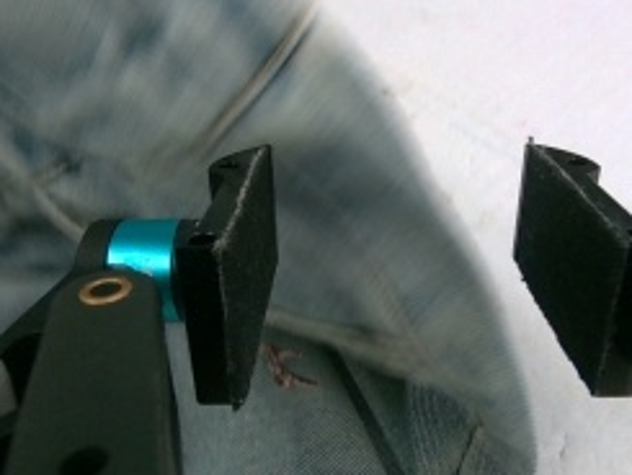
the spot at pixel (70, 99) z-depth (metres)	0.154
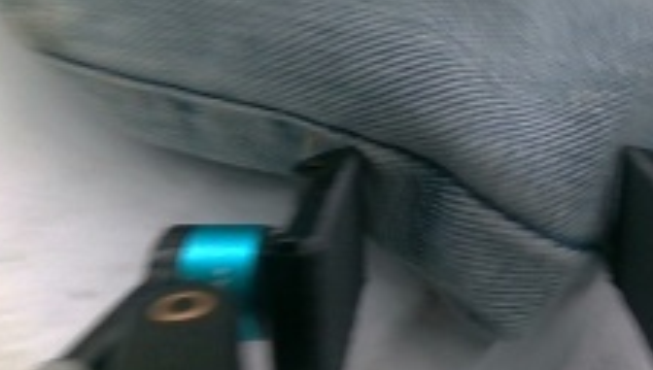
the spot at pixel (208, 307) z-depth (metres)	0.071
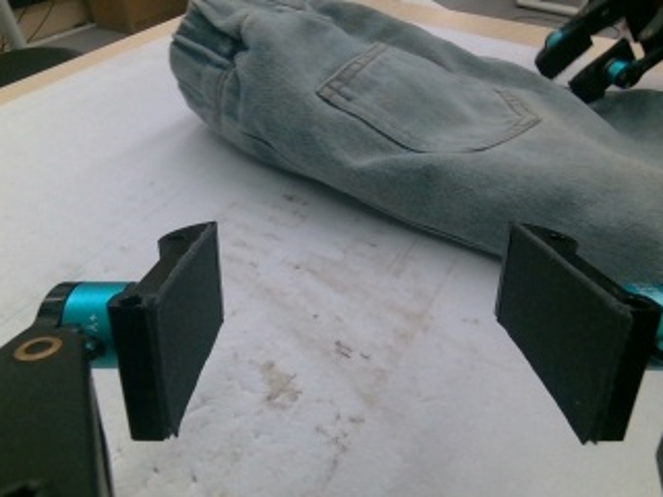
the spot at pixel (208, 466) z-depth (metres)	0.157
